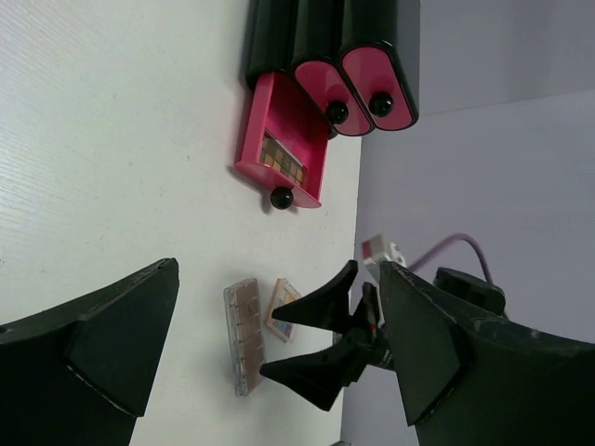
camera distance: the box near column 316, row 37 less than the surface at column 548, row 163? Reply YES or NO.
YES
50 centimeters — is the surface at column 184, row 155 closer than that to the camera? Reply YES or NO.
YES
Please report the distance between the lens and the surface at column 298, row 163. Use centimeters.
It's 54.1 centimeters away.
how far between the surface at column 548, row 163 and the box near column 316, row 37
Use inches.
Close to 23.2 inches.
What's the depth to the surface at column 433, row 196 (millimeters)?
I'd estimate 813 millimeters.
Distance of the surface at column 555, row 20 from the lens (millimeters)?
Maybe 592 millimeters.
